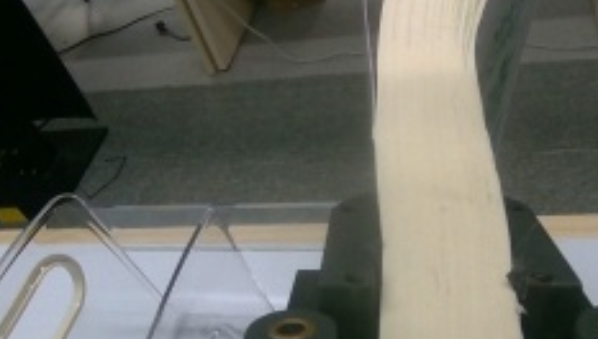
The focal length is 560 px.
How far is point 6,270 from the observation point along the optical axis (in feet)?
0.944

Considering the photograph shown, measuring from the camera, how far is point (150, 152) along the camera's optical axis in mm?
1611

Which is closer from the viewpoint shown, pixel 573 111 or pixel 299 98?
pixel 573 111

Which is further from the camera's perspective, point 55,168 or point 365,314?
point 55,168

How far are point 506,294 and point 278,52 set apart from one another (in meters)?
1.766

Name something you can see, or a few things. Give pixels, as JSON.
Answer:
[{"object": "rack", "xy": [37, 317]}]

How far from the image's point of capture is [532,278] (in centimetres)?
7.3

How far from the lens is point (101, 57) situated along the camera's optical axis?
205.1 centimetres

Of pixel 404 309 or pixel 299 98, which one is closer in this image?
pixel 404 309

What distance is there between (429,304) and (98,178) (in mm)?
1607

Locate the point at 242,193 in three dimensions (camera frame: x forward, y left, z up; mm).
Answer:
(1401, 133, -61)

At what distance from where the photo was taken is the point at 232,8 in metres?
1.805

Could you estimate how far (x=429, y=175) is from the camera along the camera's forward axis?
85mm

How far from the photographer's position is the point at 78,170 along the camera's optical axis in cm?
158.0

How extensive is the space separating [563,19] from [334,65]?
26.94 inches

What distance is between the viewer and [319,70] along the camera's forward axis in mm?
1680

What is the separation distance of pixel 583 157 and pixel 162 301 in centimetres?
118.3

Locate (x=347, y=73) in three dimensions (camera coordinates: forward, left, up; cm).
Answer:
(163.3, -14.6, 27.8)
